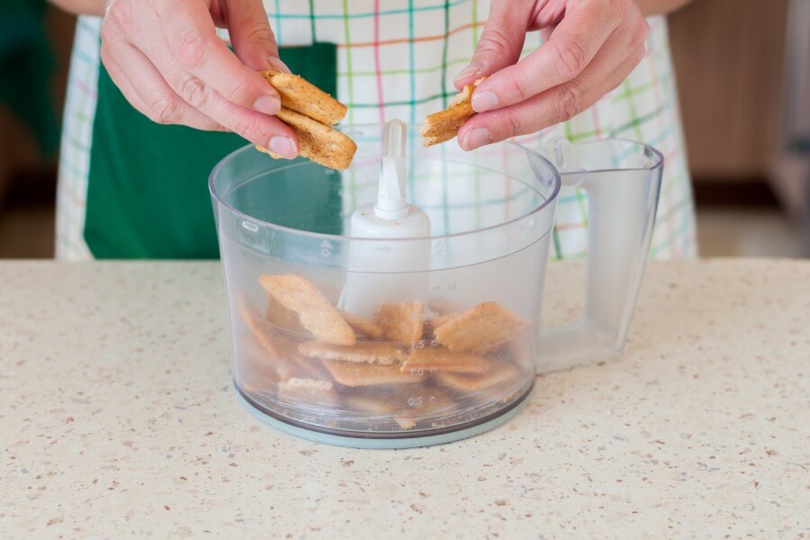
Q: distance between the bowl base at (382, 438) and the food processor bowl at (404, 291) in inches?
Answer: ~3.2 in.
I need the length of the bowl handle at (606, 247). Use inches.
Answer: ~5.1 in.
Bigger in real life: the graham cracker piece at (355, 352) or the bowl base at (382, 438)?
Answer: The bowl base.
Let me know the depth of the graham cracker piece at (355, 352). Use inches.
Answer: ~29.4 in.
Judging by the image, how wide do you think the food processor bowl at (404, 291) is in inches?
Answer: ~8.9 in.
